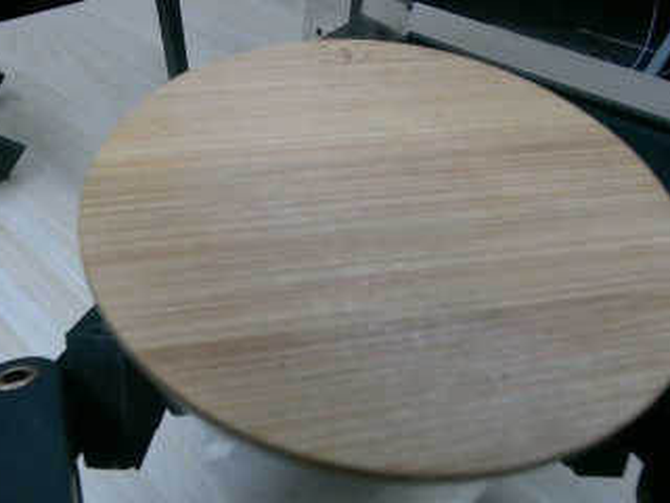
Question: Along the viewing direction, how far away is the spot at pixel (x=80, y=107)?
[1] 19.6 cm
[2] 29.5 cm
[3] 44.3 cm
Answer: 2

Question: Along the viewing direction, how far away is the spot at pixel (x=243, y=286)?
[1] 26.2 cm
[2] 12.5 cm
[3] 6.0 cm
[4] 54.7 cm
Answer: 3

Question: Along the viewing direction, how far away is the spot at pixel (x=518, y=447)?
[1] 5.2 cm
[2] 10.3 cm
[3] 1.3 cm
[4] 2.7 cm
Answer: 1

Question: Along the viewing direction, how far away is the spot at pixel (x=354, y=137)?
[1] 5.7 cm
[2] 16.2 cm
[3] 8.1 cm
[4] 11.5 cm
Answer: 3

